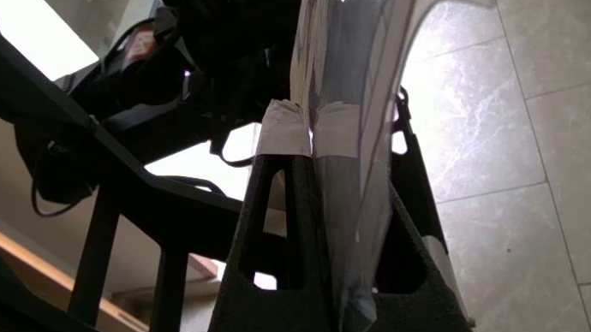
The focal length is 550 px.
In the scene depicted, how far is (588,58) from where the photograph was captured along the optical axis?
1.677 metres

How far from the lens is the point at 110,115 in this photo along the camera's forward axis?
1.783 ft

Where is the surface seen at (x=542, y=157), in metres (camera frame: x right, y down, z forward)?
(0.671, -0.025, 1.564)

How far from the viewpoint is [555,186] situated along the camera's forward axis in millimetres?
1495

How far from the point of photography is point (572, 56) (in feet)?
5.614

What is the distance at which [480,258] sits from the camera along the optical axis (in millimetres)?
1476

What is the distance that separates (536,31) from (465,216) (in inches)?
27.87

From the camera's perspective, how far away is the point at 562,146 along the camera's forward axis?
155.4 centimetres

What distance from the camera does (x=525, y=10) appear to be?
190.6cm

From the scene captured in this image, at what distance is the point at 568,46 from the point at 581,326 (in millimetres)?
878

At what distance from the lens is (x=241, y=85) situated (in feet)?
1.599

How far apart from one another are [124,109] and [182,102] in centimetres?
6.7

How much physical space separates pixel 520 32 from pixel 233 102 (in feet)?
5.360

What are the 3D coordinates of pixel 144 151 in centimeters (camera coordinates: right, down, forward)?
(-14.9, -1.4, 54.2)

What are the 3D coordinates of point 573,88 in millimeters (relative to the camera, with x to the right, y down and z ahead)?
(795, -223, 1643)

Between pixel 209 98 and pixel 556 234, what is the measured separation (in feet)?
3.903

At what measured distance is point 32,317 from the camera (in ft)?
0.537
